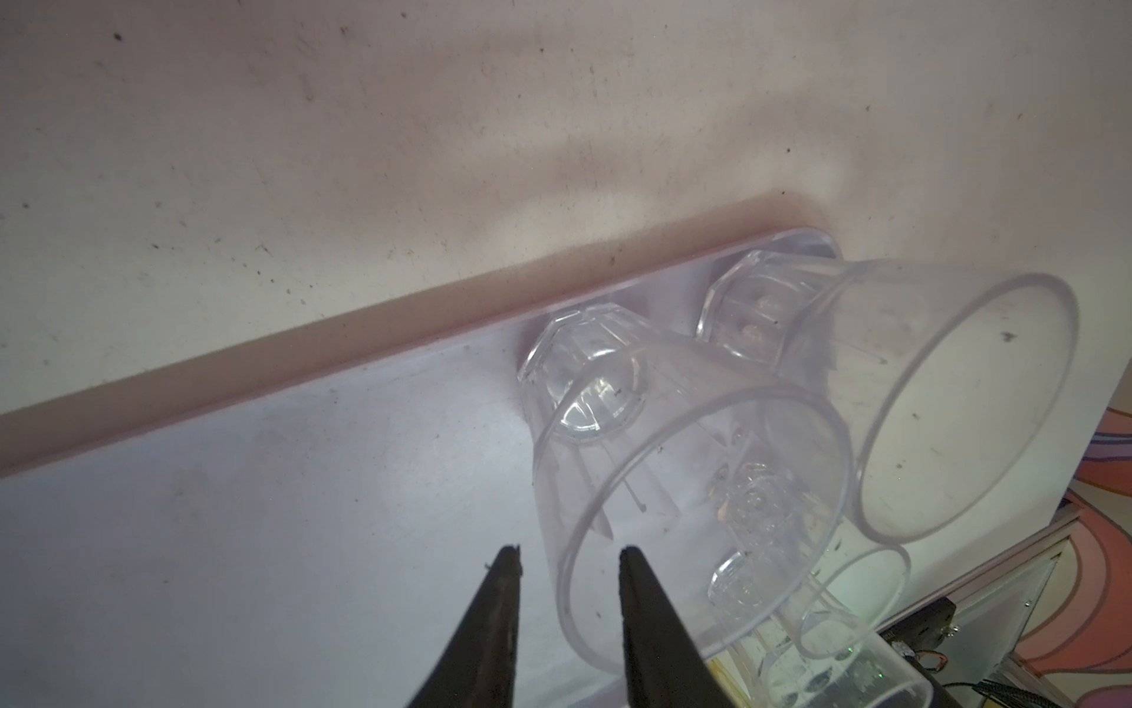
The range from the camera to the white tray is 16.3 cm.
